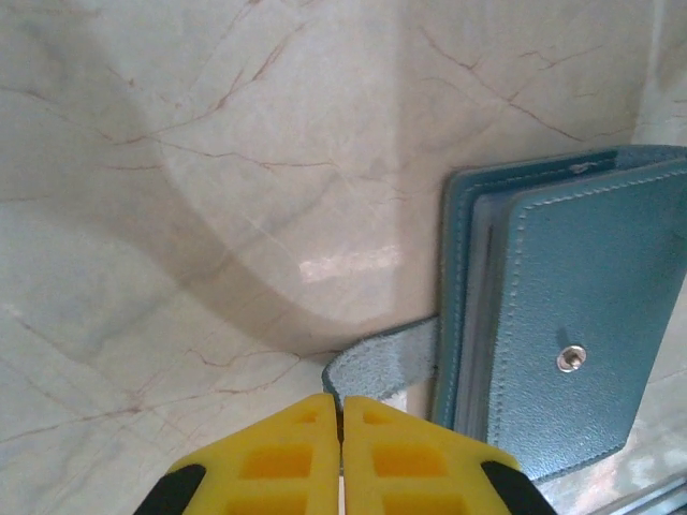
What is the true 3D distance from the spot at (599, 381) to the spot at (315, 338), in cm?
Close to 9.6 centimeters.
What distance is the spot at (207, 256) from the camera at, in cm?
Somewhere near 8.9 centimeters.
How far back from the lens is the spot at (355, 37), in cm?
I'd say 8.2 centimeters.
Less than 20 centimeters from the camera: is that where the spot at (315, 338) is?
Yes
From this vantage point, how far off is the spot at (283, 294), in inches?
Looks like 3.9 inches.
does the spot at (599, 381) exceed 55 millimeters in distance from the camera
Yes
